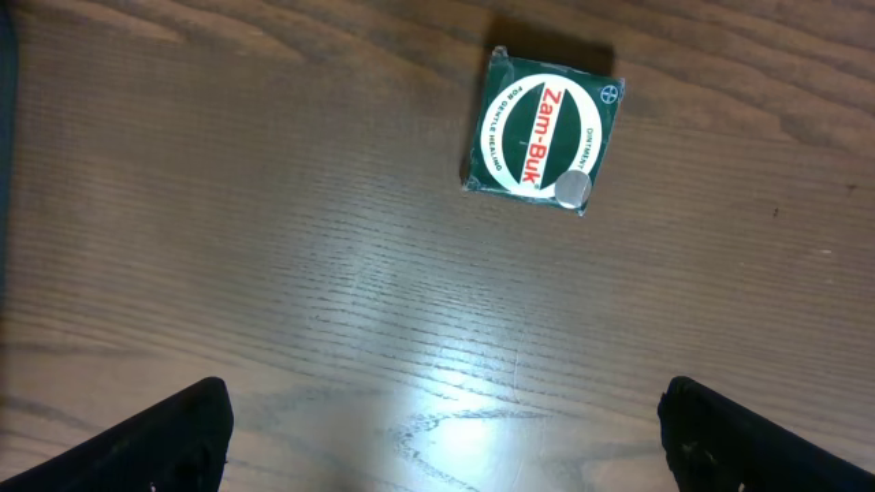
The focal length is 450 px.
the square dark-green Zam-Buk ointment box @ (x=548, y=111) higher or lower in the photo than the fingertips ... Higher
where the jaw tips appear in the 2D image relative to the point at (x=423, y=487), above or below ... Above
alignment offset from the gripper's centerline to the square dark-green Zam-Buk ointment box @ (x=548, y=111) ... Right: 48mm, up: 39mm
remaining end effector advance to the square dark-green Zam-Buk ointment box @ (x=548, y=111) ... 136mm
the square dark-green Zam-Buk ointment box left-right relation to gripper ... Right
